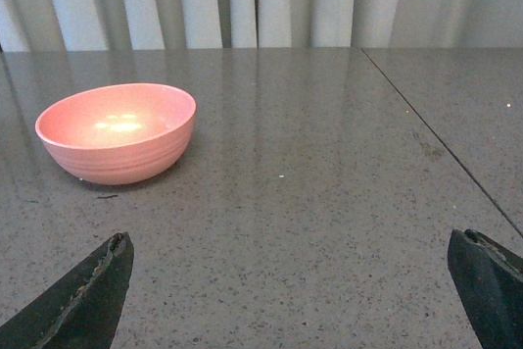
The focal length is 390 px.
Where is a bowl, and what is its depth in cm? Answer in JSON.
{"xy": [119, 133], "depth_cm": 39.7}
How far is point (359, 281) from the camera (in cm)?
24.7
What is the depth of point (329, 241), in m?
0.278
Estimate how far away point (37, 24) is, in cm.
72.3
